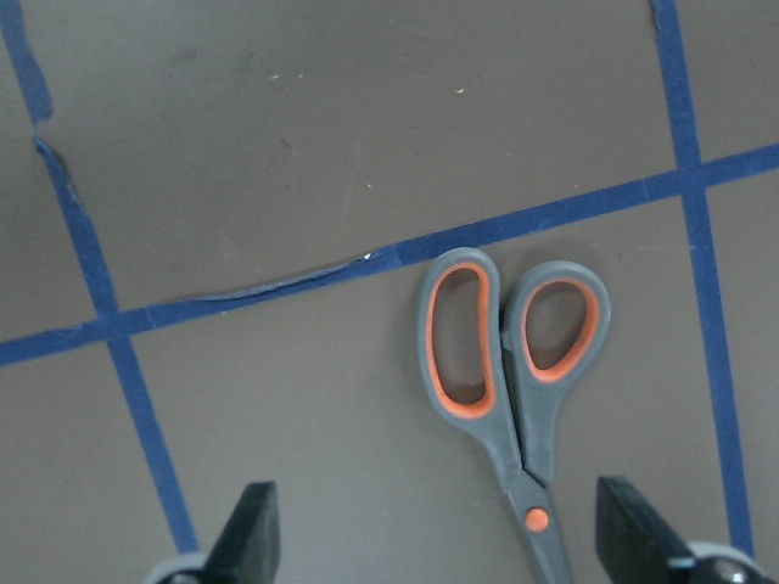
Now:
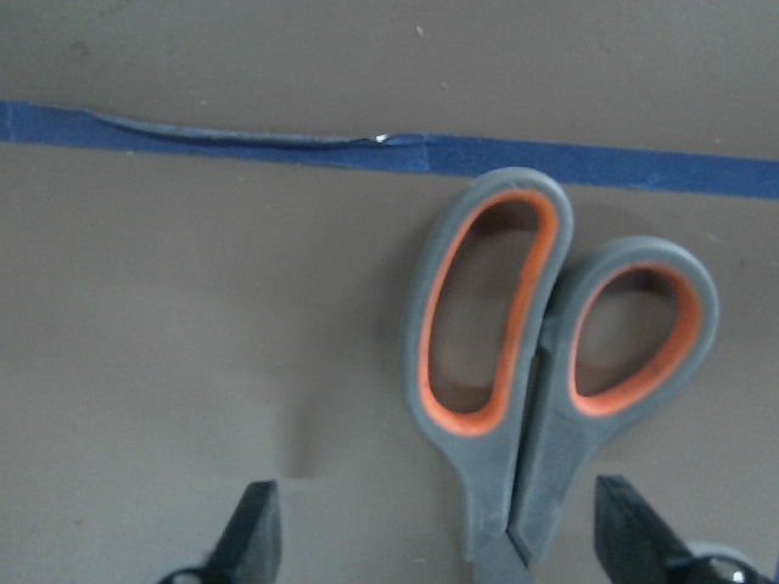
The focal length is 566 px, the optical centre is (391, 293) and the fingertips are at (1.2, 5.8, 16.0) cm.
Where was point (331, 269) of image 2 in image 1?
[361, 342]
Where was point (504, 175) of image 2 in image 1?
[446, 258]
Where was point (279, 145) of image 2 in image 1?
[308, 280]
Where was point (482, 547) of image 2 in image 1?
[511, 483]
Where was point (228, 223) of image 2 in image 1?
[292, 334]
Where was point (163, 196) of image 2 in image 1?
[250, 331]
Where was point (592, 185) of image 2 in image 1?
[506, 239]
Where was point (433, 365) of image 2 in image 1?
[443, 379]
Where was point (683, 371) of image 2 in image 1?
[598, 337]
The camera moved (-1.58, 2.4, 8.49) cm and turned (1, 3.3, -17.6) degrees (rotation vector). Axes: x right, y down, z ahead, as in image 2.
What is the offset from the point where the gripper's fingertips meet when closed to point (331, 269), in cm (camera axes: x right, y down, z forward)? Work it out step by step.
Match in image 1: (361, 342)
Lens distortion: small
With the camera's turn undone = (361, 342) rotated by (-1, -3.3, 17.6) degrees = (314, 336)
Disparity in y = 336 - 269 = 67 px
Pixels from centre = 336 - 293 = 43 px
Depth = (focal length * move down - pixels from centre * move ahead) / disparity = (566 * 2.4 - 43 * 8.49) / 67 = (1358.4 - 365.07) / 67 = 993.33 / 67 = 14.8 cm
Right of the camera = (x - centre x) * depth / focal length = (331 - 391) * 14.8 / 566 = -1.6 cm
Down from the camera = (y - centre y) * depth / focal length = (269 - 293) * 14.8 / 566 = -0.6 cm
Offset = (right, down, depth) - fingertips = (-1.6, -0.6, 14.8) - (1.2, 5.8, 16.0) = (-2.8, -6.4, -1.2) cm
If I closed now, would that point be between the fingertips? no
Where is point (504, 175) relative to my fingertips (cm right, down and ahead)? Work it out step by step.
Match in image 1: (446, 258)
Lens distortion: small
With the camera's turn undone = (446, 258) rotated by (-1, -3.3, 17.6) degrees = (420, 281)
Disparity in y = 281 - 175 = 106 px
Pixels from centre = 281 - 293 = -12 px
Depth = (focal length * move down - pixels from centre * move ahead) / disparity = (566 * 2.4 - (-12) * 8.49) / 106 = (1358.4 - (-101.88)) / 106 = 1460.28 / 106 = 13.8 cm
Right of the camera = (x - centre x) * depth / focal length = (504 - 391) * 13.8 / 566 = 2.8 cm
Down from the camera = (y - centre y) * depth / focal length = (175 - 293) * 13.8 / 566 = -2.9 cm
Offset = (right, down, depth) - fingertips = (2.8, -2.9, 13.8) - (1.2, 5.8, 16.0) = (1.6, -8.7, -2.2) cm
If I closed now, would that point be between the fingertips? no
